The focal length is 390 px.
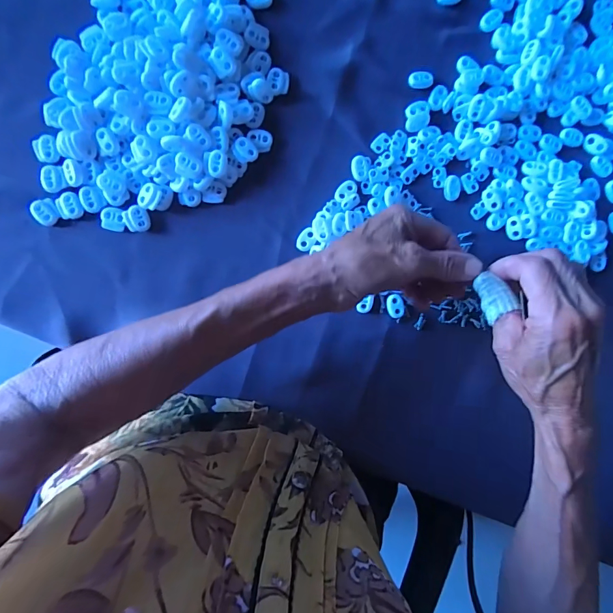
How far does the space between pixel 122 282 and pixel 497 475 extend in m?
0.381

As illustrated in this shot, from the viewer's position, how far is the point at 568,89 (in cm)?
34.4

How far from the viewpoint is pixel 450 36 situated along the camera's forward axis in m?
0.348

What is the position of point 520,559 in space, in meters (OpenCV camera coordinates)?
(0.162, 0.191, 0.282)

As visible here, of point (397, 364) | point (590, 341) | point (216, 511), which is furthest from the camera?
point (397, 364)

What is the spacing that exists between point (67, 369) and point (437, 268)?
0.245 metres

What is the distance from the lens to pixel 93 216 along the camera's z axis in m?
0.346

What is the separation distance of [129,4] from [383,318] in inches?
13.39

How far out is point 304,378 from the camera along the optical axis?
0.360 metres

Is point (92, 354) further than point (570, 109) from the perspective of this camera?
No

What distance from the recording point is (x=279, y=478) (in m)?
0.294

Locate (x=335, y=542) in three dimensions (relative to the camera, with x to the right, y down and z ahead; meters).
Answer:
(0.022, 0.171, 0.279)

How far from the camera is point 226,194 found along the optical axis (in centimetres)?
35.1

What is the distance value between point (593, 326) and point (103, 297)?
36.8 cm

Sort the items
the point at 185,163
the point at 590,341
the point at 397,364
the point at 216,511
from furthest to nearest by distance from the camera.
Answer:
the point at 397,364, the point at 185,163, the point at 216,511, the point at 590,341

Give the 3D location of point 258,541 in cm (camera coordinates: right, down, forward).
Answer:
(-2.9, 14.9, 24.8)

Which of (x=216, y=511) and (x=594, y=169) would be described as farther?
(x=594, y=169)

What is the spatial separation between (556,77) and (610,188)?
0.115m

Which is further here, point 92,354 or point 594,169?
point 594,169

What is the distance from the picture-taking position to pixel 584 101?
1.124 feet

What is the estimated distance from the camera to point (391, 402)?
36.6 cm

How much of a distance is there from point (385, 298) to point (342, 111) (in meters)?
0.172

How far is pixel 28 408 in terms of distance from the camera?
233 mm
